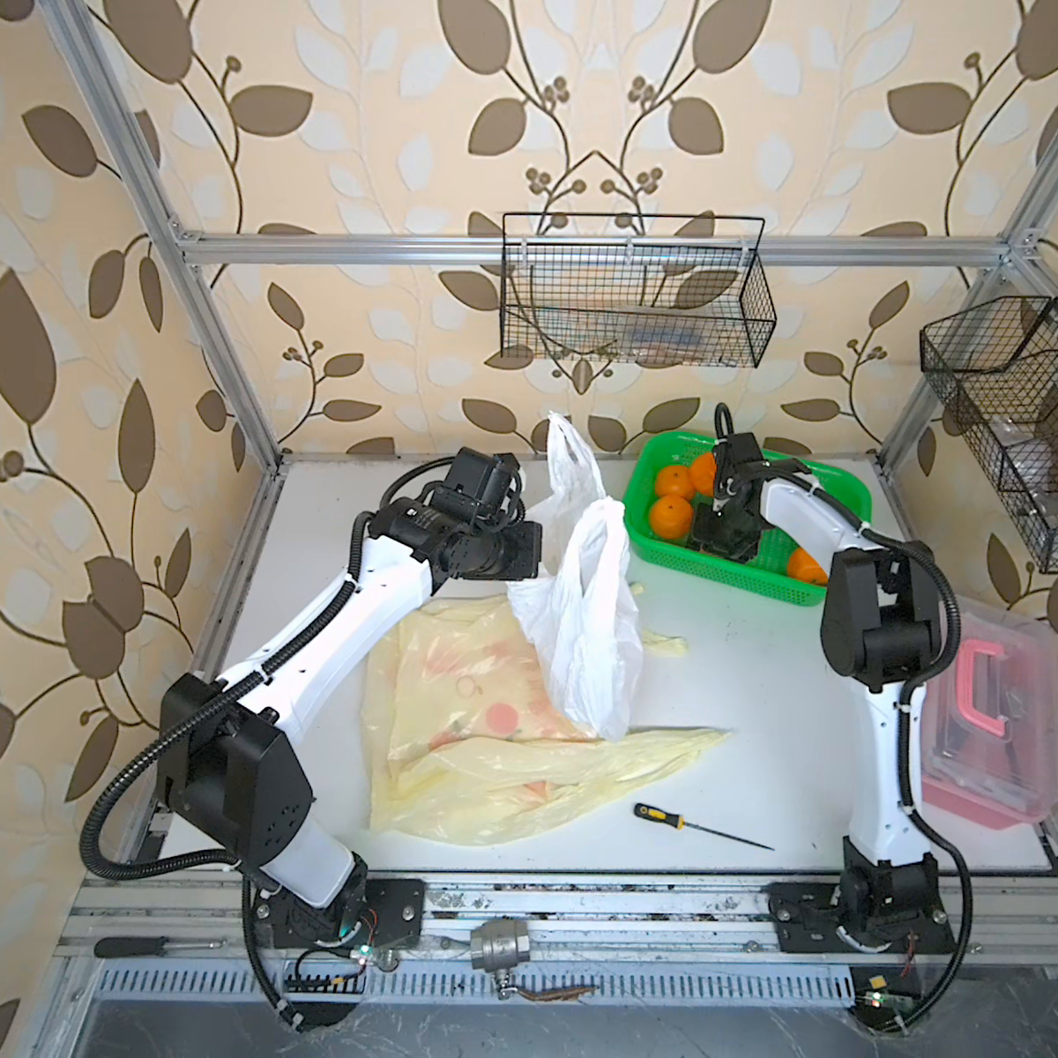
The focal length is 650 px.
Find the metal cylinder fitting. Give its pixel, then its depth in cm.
(498, 944), 70.0 cm
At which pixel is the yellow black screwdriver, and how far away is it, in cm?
(647, 810), 82.2 cm
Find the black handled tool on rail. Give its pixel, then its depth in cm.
(108, 947), 72.4 cm
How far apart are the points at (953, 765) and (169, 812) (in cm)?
81.2
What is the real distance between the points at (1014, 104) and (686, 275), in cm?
43.2
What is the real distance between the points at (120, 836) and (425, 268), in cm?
88.8
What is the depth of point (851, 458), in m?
1.241
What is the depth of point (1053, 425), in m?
0.826
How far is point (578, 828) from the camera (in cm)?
81.6
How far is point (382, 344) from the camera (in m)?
1.073
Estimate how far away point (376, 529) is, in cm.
56.6
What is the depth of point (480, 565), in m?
0.676
